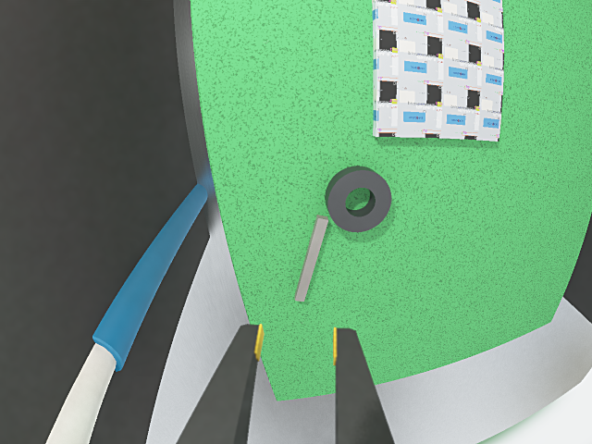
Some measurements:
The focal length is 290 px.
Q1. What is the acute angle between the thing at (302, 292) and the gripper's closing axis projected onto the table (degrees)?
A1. 76

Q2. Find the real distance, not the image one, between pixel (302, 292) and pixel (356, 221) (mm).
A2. 112

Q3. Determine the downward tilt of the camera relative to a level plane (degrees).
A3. 65

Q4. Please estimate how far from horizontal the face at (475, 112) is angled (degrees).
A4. 0

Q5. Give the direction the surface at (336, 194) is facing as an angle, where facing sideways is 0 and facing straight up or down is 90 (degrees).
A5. 89

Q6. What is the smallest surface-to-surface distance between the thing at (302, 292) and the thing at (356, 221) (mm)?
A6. 4

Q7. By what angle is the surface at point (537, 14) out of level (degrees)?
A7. 0

